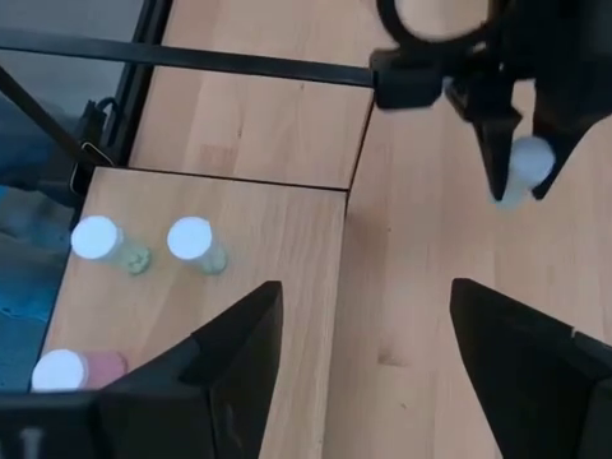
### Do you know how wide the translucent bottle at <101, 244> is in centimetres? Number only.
2.1

